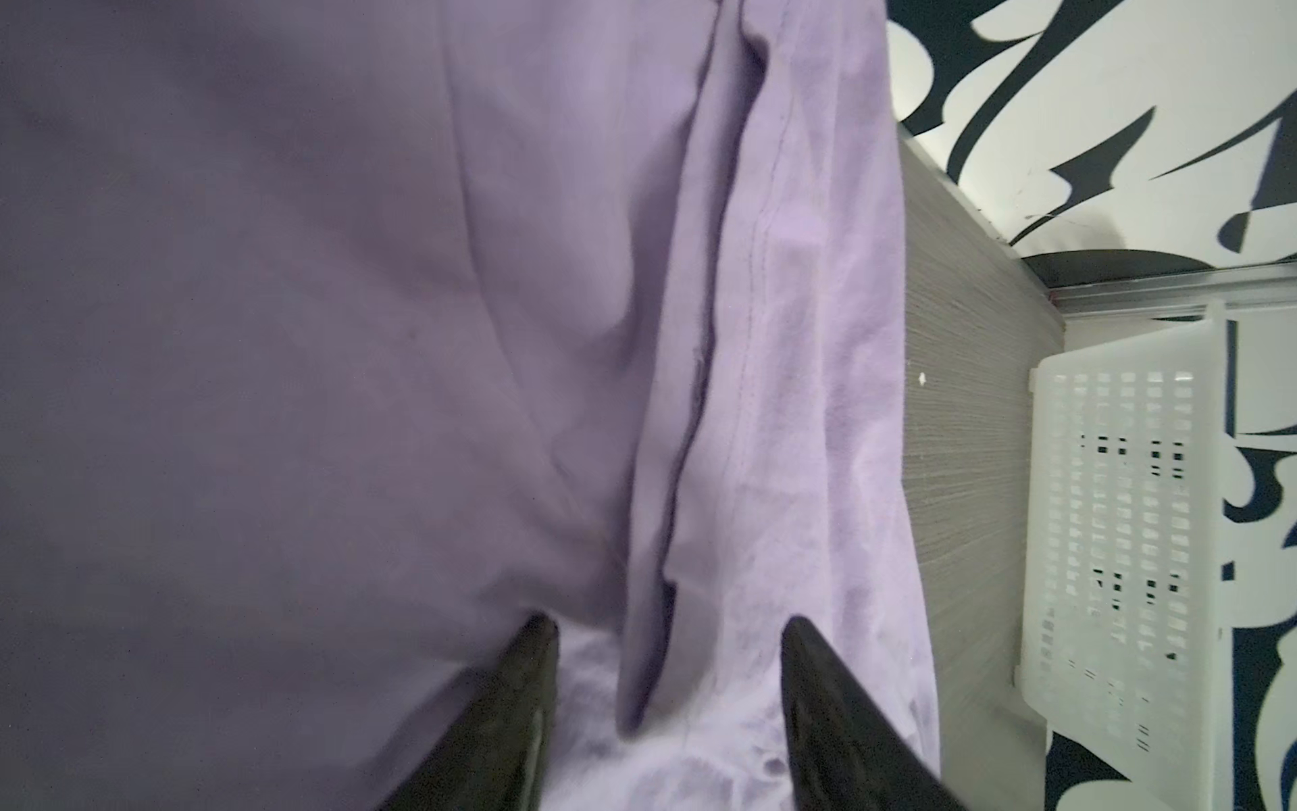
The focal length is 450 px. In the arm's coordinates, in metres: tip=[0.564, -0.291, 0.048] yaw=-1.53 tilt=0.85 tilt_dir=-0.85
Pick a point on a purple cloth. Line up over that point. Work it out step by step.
Purple cloth: pixel (452, 333)
Where the gripper would land: (608, 617)
Error right in the picture: about -0.035 m
Error up in the picture: about 0.061 m
Picture right, in the arm's axes = (cos(yaw), sin(yaw)) = (cos(-1.53), sin(-1.53)) = (0.041, -0.999)
Picture up, in the arm's axes = (-sin(yaw), cos(yaw)) = (0.999, 0.041)
Move = error right * picture right + error up * picture up = -0.035 * (0.041, -0.999) + 0.061 * (0.999, 0.041) = (0.060, 0.037) m
New position = tip + move = (0.564, -0.291) + (0.060, 0.037) = (0.624, -0.254) m
Distance to move = sqrt(0.060^2 + 0.037^2) = 0.070 m
Lined up already (within 0.02 m)? 0.070 >= 0.02, so no
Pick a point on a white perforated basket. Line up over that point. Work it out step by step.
White perforated basket: pixel (1123, 513)
Where the gripper would land: (608, 617)
Error right in the picture: about 0.412 m
Error up in the picture: about -0.032 m (measured in the arm's xy plane; from this camera angle, the point appears above the landing spot)
Picture right, in the arm's axes = (cos(yaw), sin(yaw)) = (cos(-1.53), sin(-1.53)) = (0.041, -0.999)
Picture up, in the arm's axes = (-sin(yaw), cos(yaw)) = (0.999, 0.041)
Move = error right * picture right + error up * picture up = 0.412 * (0.041, -0.999) + (-0.032) * (0.999, 0.041) = (-0.015, -0.413) m
New position = tip + move = (0.564, -0.291) + (-0.015, -0.413) = (0.549, -0.704) m
Distance to move = sqrt((-0.015)^2 + (-0.413)^2) = 0.413 m
Lined up already (within 0.02 m)? 0.413 >= 0.02, so no
